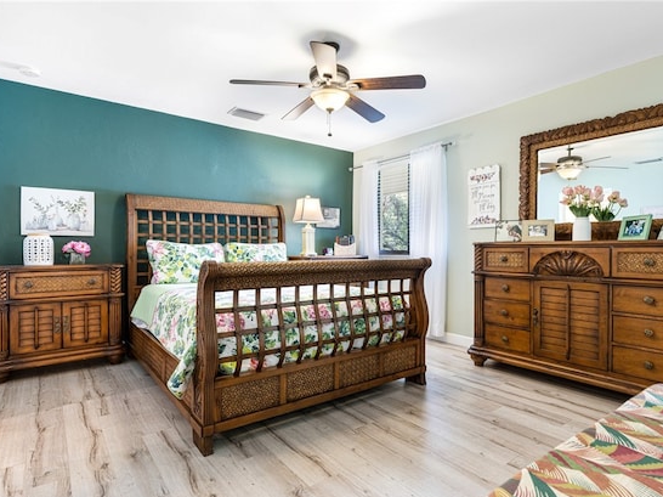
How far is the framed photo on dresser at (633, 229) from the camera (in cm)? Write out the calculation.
Endpoints: (619, 227), (651, 227)
Actual size ≈ 23.4 cm
Size in pixels = 651 - 619 = 32 px
Focal length ≈ 390 px
Depth = focal length · actual size / size in pixels = 390 · 23.4 / 32 = 285.2 cm
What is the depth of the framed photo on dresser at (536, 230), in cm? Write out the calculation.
Endpoints: (521, 230), (555, 230)
Actual size ≈ 29.4 cm
Size in pixels = 555 - 521 = 34 px
Depth = focal length · actual size / size in pixels = 390 · 29.4 / 34 = 337.2 cm
